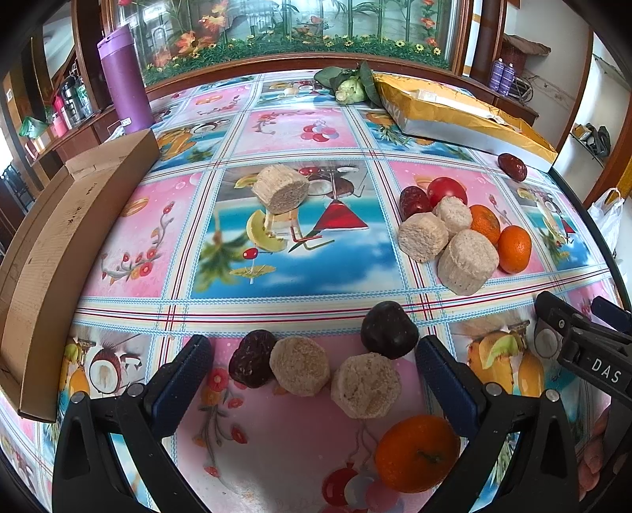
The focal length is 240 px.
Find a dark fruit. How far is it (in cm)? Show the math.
Position in the image: (389, 334)
Edge pixels: (366, 348), (408, 316)
Size in pixels = sqrt((408 - 366)^2 + (348 - 316)^2) = 53 px
Physical size: about 2.3 cm
Depth = focal length * physical size / size in pixels = 240 * 2.3 / 53 = 10.4 cm
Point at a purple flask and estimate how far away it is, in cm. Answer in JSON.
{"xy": [137, 109], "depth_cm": 26.5}
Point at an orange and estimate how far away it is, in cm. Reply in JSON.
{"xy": [514, 243], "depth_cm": 11.8}
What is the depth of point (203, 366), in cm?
9.6
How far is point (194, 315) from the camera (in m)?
0.12
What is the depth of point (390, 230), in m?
0.15
